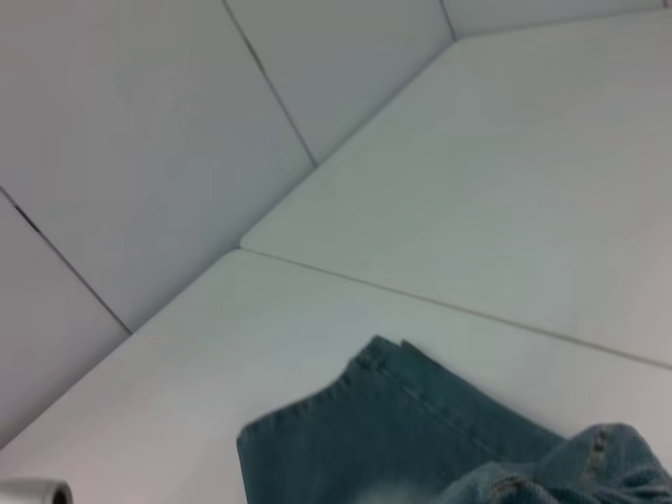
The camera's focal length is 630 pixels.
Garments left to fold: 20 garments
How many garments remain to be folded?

There are 20 garments left to fold.

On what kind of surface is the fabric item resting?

On a white surface

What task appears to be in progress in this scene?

A robot or hand-held gripper appears to be handling or folding a garment.

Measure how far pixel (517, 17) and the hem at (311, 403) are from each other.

76.6 cm

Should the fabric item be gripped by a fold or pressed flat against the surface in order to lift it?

Fold

